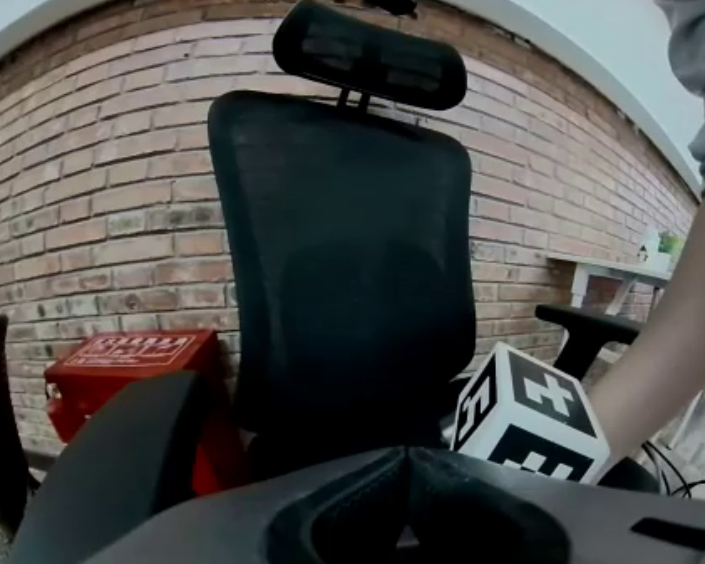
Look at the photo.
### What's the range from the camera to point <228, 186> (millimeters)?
Approximately 380 millimeters.

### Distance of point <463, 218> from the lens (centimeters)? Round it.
Around 53 centimeters.

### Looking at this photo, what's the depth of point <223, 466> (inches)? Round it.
Roughly 18 inches from the viewpoint.

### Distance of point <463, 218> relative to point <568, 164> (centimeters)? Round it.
Around 60 centimeters.

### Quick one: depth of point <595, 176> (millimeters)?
About 702 millimeters.

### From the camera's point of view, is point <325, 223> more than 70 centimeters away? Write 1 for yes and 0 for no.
0

